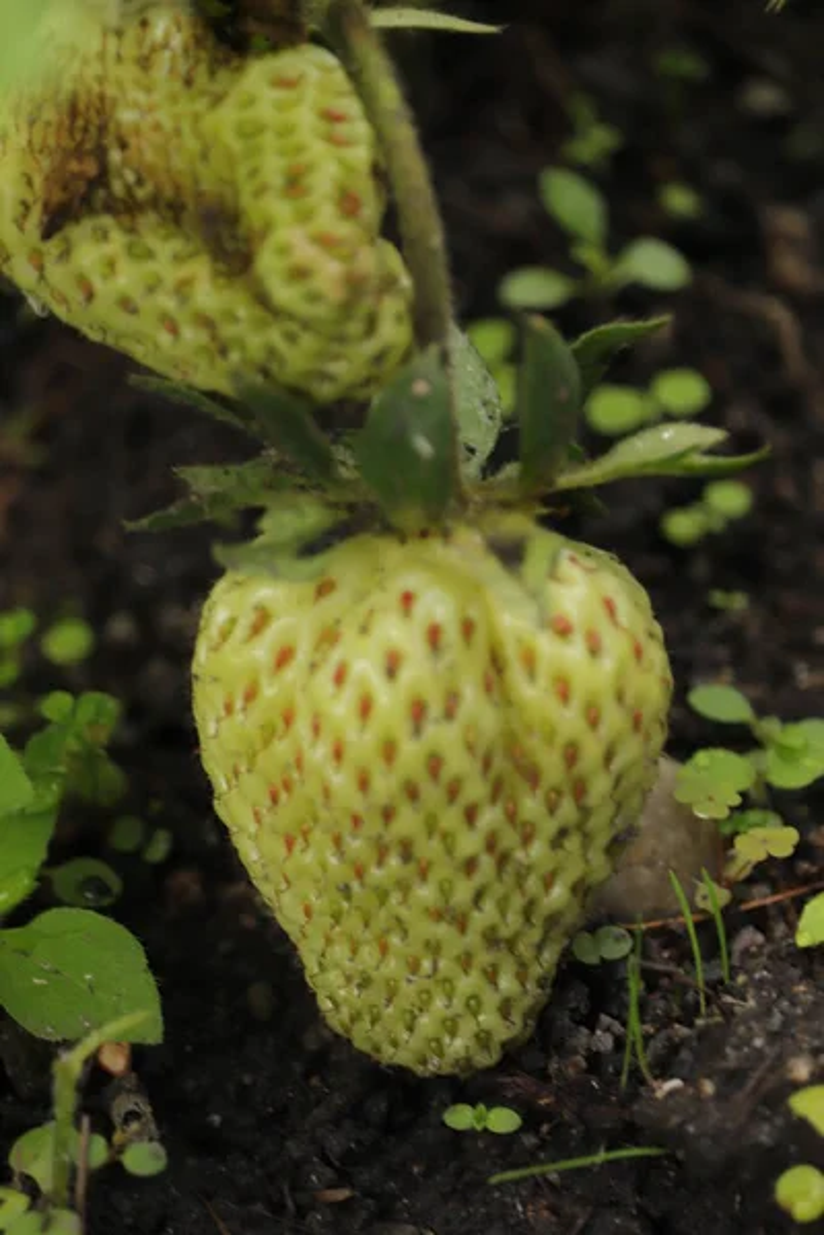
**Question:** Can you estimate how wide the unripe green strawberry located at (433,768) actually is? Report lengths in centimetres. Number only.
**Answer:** 2.8

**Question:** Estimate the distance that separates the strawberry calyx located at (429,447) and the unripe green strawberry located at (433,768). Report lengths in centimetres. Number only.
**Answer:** 2.0

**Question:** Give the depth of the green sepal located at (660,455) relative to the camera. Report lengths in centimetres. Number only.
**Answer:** 16.0

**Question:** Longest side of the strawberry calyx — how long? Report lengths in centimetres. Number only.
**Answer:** 3.9

